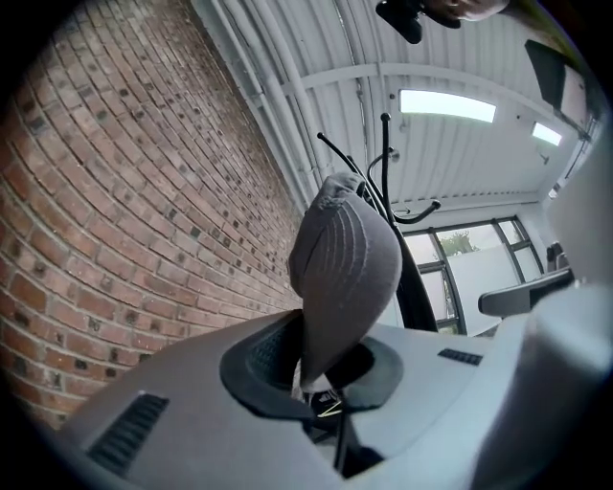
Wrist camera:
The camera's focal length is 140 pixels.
Can you tell if the spot at pixel <269, 189> is more than 200 cm away from the camera?
(A) No
(B) Yes
(A) No
Can you tell if the spot at pixel <234, 277> is more than 30 cm away from the camera?
(A) No
(B) Yes
(B) Yes
Can you tell if the spot at pixel <421, 223> is more than 300 cm away from the camera?
(A) Yes
(B) No
(B) No
Can you tell if the spot at pixel <201, 273> is more than 100 cm away from the camera?
(A) No
(B) Yes
(A) No
Can you tell if the spot at pixel <342, 168> is more than 380 cm away from the camera?
(A) Yes
(B) No
(B) No
Can you tell if the spot at pixel <225, 274> is more than 80 cm away from the camera?
(A) Yes
(B) No
(B) No
